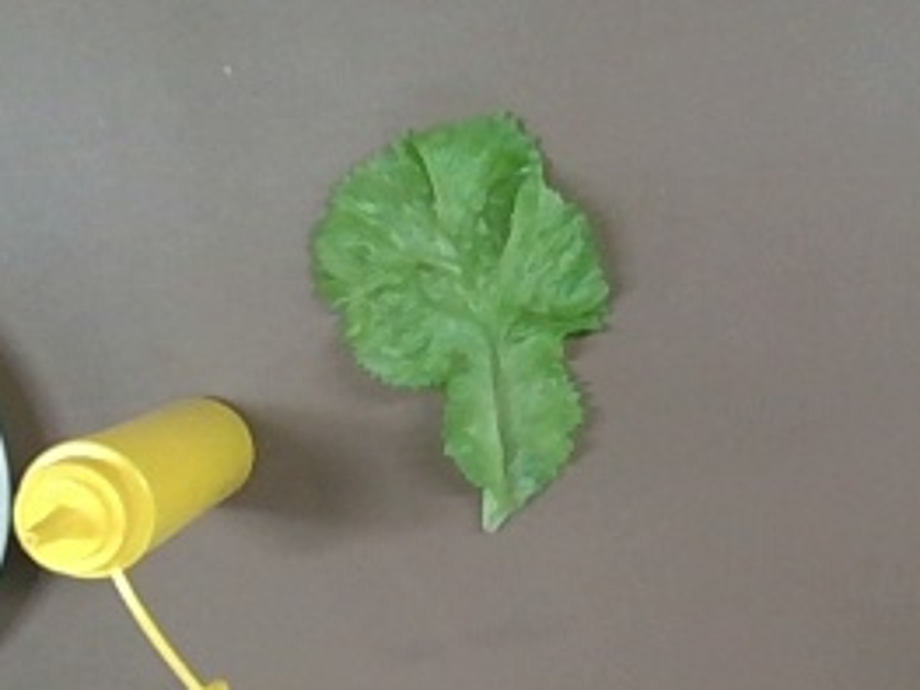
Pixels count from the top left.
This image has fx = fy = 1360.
Operator: To grasp the green lettuce leaf, what opening width is needed? Reply in plain English.
Robot: A grasp on the green lettuce leaf requires a jaw opening of about 107 millimetres.
Operator: At what distance from the camera does the yellow squeeze bottle appear? Reply in plain English.
Robot: Seen from the camera, the yellow squeeze bottle lies at a depth of 461 millimetres.
Operator: What's the depth of the green lettuce leaf in this frame? Reply in plain English.
Robot: Seen from the camera, the green lettuce leaf lies at a depth of 571 millimetres.
Operator: Work out how far the yellow squeeze bottle near (103, 499) is from the green lettuce leaf near (460, 271). Reply in plain English.
Robot: From the yellow squeeze bottle near (103, 499) to the green lettuce leaf near (460, 271) it is 183 millimetres.
